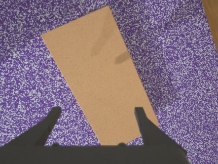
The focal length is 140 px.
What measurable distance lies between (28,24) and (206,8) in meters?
0.648

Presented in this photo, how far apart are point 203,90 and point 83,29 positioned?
0.755 feet

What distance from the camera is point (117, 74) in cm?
18.8

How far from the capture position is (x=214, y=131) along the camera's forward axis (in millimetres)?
271

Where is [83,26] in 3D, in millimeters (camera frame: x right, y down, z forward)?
(-31, -67, 171)

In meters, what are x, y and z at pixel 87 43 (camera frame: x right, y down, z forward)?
(-0.026, -0.048, 0.175)

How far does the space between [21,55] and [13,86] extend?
0.141 ft

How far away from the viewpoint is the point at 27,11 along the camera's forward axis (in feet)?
0.613

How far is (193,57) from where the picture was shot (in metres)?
0.239

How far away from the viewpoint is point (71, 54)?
174mm

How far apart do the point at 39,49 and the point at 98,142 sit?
0.545ft

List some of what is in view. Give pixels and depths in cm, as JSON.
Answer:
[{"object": "box", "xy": [100, 75], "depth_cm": 18.4}]

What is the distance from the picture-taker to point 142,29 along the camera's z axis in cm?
21.7

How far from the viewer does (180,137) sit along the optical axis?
10.20 inches

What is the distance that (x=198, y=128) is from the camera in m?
0.263
